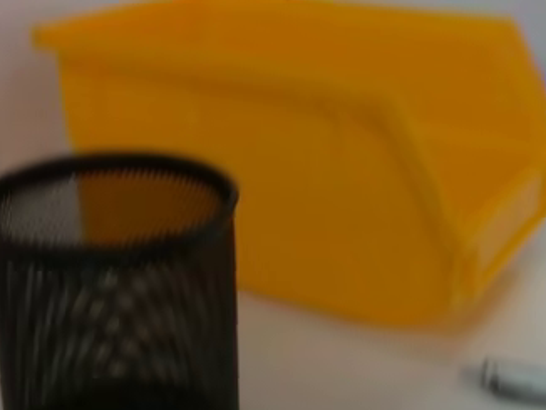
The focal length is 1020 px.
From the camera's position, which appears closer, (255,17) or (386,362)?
(386,362)

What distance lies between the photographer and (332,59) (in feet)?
1.76

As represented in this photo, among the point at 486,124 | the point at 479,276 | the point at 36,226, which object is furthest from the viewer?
the point at 486,124

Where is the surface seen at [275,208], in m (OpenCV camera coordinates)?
(0.001, 0.001, 0.442)

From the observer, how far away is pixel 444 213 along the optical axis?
0.39 meters

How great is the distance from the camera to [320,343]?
1.433 ft

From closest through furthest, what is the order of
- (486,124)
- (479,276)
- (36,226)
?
1. (36,226)
2. (479,276)
3. (486,124)

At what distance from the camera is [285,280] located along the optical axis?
0.46 m

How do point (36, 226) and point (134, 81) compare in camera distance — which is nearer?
point (36, 226)

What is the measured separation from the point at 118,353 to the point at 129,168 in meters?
0.08

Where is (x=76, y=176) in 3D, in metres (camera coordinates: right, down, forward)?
(-0.069, -0.010, 0.361)

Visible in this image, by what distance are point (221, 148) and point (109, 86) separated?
62 millimetres

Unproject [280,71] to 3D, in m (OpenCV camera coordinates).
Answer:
(0.003, -0.054, 0.409)

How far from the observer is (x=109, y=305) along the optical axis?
30.1 cm

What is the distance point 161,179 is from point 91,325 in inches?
2.97

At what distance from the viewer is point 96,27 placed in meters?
0.49

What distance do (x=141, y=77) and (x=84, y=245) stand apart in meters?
0.17

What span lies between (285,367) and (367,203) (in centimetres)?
7.6

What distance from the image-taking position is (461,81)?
0.50m

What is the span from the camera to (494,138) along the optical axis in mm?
504

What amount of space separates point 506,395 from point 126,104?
0.21 m

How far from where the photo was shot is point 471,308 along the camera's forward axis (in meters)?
0.47
